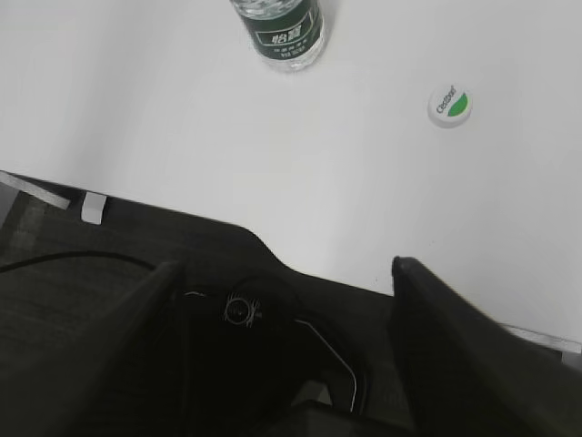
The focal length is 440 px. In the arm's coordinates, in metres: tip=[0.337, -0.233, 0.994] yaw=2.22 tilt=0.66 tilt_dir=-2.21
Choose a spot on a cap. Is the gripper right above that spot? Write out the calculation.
Cap: at (450, 106)
Where the gripper would land: (345, 294)
Gap right in the picture: about 0.081 m
Gap up in the picture: about 0.131 m
Picture right, in the arm's axes = (cos(yaw), sin(yaw)) = (cos(2.22), sin(2.22)) = (-0.605, 0.797)
Picture up, in the arm's axes = (-sin(yaw), cos(yaw)) = (-0.797, -0.605)
Move = gap right * picture right + gap up * picture up = 0.081 * (-0.605, 0.797) + 0.131 * (-0.797, -0.605) = (-0.153, -0.015) m
New position = tip + move = (0.337, -0.233) + (-0.153, -0.015) = (0.184, -0.248) m
Length of the move = sqrt((-0.153)^2 + (-0.015)^2) = 0.154 m
Lined up (within 0.02 m)? 0.154 >= 0.02, so no
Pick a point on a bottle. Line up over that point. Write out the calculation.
Bottle: at (280, 31)
Where the gripper would land: (345, 294)
Gap right in the picture: about -0.034 m
Gap up in the picture: about 0.178 m
Picture right, in the arm's axes = (cos(yaw), sin(yaw)) = (cos(2.22), sin(2.22)) = (-0.605, 0.797)
Picture up, in the arm's axes = (-sin(yaw), cos(yaw)) = (-0.797, -0.605)
Move = gap right * picture right + gap up * picture up = -0.034 * (-0.605, 0.797) + 0.178 * (-0.797, -0.605) = (-0.121, -0.135) m
New position = tip + move = (0.337, -0.233) + (-0.121, -0.135) = (0.216, -0.368) m
Length of the move = sqrt((-0.121)^2 + (-0.135)^2) = 0.181 m
Lined up before the move (within 0.02 m)? 0.181 >= 0.02, so no
